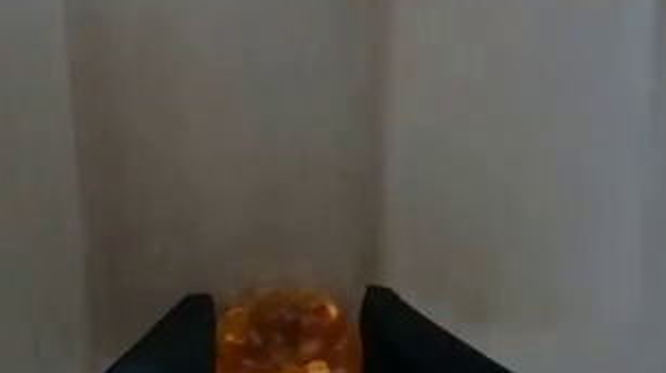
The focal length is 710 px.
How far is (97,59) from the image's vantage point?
0.311 ft

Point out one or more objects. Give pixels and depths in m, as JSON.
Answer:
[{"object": "little orange glittery trinket", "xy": [284, 369], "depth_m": 0.100}]

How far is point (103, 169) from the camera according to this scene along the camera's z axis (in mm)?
97

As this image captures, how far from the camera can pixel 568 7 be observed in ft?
0.372

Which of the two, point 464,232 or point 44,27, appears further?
point 464,232

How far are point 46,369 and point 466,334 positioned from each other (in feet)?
0.212

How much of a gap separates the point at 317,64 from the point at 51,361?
2.29 inches

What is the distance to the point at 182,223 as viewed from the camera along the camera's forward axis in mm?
101

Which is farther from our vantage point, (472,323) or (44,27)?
(472,323)

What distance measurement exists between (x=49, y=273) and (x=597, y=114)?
0.086 meters

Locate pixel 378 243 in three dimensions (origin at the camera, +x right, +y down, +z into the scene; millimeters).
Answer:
(6, 9, 110)

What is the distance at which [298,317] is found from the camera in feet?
0.328

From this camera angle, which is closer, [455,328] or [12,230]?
[12,230]

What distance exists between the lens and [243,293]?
0.104m

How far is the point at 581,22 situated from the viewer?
11.4cm

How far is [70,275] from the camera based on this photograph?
0.098 m

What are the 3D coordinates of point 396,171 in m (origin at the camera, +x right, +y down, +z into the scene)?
(0.009, -0.002, 0.109)

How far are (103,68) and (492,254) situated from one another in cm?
6.5
